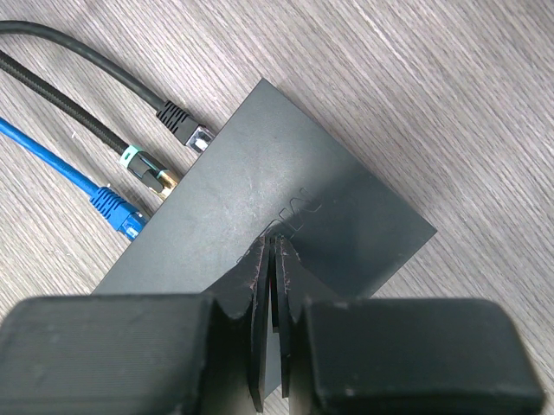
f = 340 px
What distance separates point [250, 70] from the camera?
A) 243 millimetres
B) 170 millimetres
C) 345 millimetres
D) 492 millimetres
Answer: B
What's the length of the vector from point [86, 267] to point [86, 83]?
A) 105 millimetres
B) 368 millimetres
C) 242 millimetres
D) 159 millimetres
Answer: A
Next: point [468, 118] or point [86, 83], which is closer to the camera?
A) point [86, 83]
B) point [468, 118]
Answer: B
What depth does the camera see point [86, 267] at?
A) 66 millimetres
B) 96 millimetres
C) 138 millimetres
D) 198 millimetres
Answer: D
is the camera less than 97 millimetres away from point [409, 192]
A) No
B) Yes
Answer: A
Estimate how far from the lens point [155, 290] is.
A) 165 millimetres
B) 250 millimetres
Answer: A
